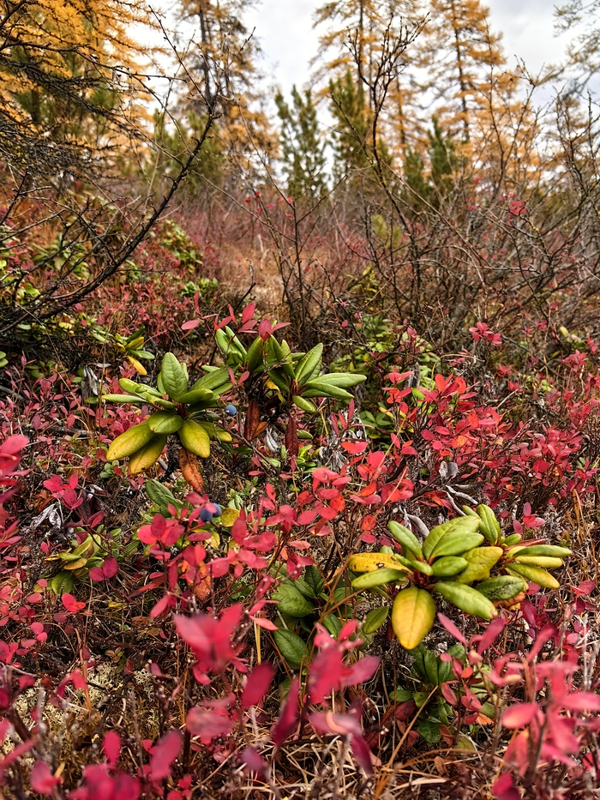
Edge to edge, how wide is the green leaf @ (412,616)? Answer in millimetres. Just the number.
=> 25
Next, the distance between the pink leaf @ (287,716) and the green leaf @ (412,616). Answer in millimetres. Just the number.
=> 124
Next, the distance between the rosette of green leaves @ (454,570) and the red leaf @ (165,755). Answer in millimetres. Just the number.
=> 189
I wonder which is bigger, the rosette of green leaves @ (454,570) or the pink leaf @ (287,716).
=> rosette of green leaves
